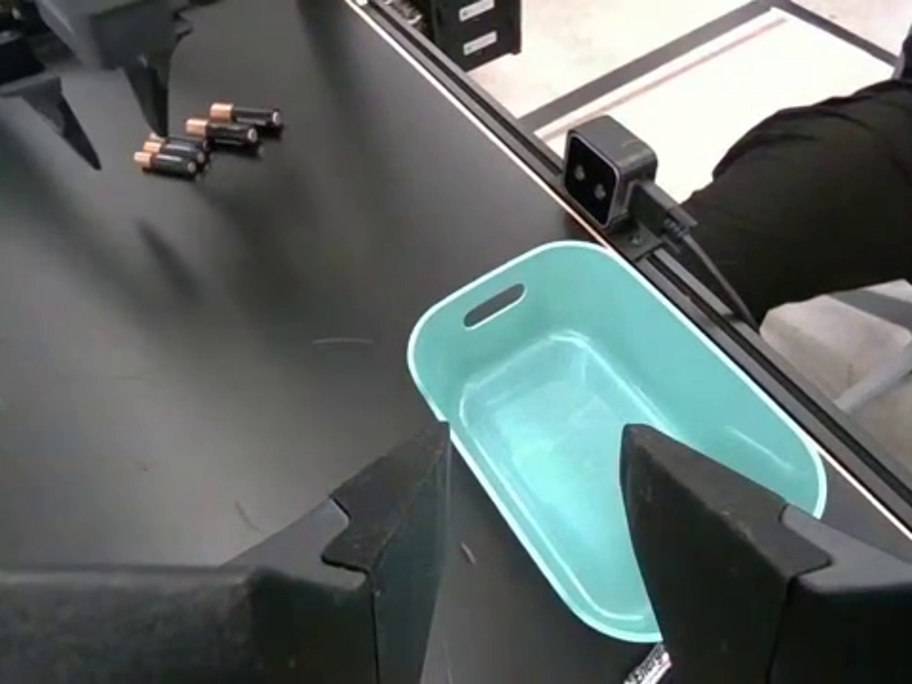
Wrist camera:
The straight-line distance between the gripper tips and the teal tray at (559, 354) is 8.2 inches.
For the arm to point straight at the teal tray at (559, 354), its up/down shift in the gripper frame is 2.1 inches down.
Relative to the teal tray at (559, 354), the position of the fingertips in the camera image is lower.
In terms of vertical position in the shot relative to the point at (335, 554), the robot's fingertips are further up.
